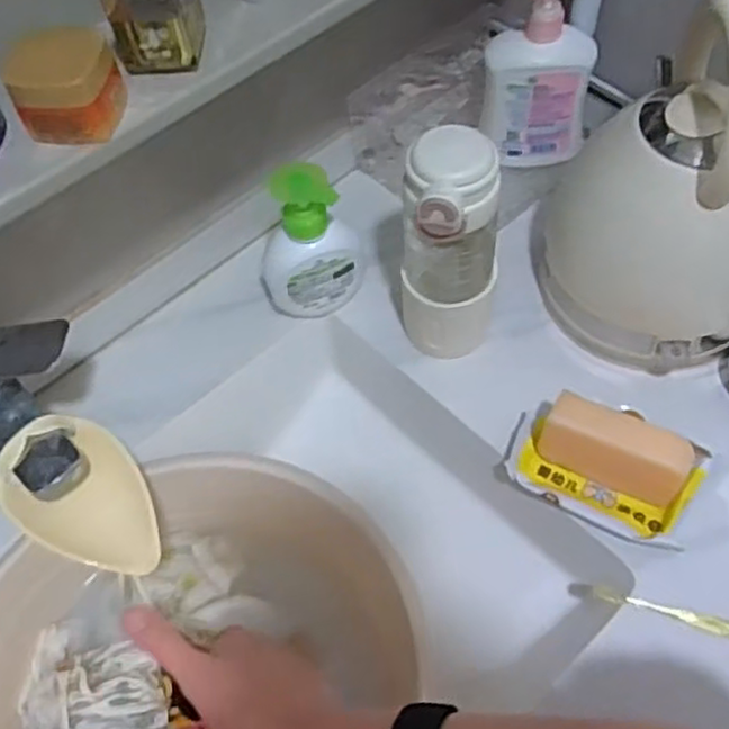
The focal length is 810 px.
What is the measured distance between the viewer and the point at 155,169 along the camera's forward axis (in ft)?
2.267

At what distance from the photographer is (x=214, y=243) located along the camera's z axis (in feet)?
2.426

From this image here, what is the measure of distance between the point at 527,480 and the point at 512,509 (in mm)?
69

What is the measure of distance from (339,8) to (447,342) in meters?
0.268

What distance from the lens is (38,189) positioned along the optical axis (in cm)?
45.9

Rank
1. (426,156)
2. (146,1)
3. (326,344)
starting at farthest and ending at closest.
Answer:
1. (326,344)
2. (426,156)
3. (146,1)

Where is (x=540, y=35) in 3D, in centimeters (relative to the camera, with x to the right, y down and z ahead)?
(15.0, -28.0, 68.3)

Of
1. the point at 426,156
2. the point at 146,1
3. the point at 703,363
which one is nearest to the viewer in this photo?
the point at 146,1

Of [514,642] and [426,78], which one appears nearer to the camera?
[514,642]

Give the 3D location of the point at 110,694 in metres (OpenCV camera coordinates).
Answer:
(-0.182, 0.237, 0.590)

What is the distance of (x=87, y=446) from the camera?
0.579 m

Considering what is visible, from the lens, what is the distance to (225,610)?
66.3 cm

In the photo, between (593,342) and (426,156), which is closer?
(426,156)

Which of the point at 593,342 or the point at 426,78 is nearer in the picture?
the point at 593,342

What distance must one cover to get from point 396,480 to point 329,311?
0.170m

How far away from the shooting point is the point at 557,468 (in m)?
0.646

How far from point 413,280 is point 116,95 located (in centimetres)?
27.1

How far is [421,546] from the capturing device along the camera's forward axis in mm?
742

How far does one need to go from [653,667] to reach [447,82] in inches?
20.93

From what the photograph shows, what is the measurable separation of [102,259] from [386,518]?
1.128 ft

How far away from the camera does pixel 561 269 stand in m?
0.678

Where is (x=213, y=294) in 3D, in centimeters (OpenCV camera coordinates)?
(-13.8, -6.4, 73.7)

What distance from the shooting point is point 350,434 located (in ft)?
2.527
